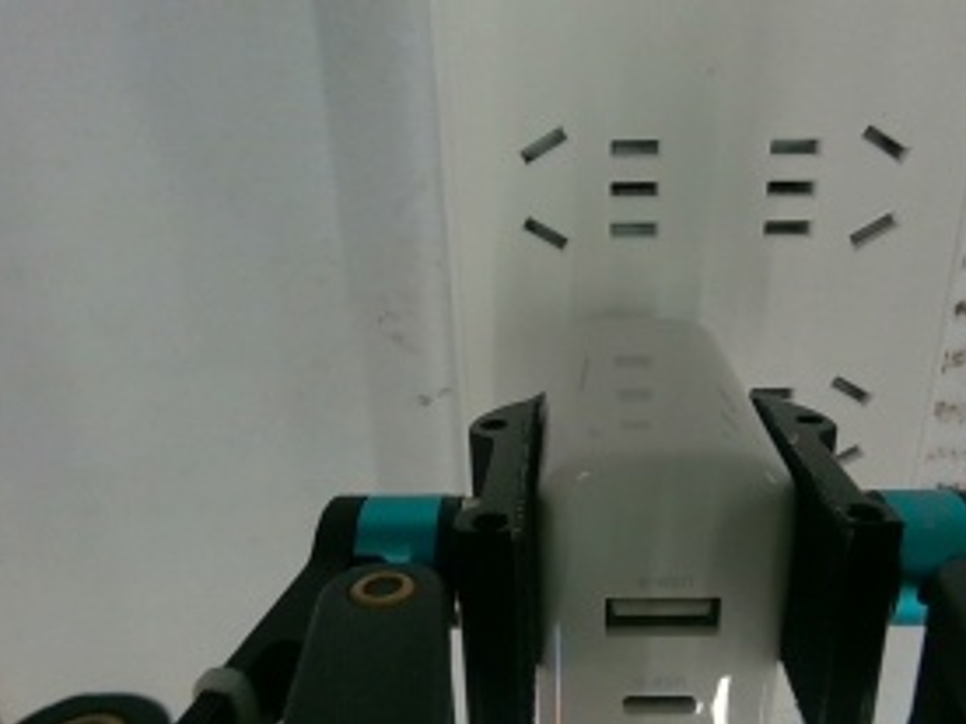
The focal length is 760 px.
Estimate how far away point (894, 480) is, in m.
0.141
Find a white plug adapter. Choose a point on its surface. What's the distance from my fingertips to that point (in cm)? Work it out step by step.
Where the fingertips would meet: pixel (626, 463), depth ≈ 11.2 cm
White plug adapter: pixel (666, 487), depth ≈ 8.1 cm
Ahead = object depth - fingertip depth = 8.1 - 11.2 = -3.1 cm
Right of the fingertips ≈ 0.2 cm
Down from the fingertips ≈ 0.1 cm
Straight-line distance = sqrt(ahead^2 + right^2 + down^2) = sqrt((-3.1)^2 + 0.2^2 + 0.1^2) = 3.1 cm
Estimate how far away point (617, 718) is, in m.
0.092
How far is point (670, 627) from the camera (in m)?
0.087
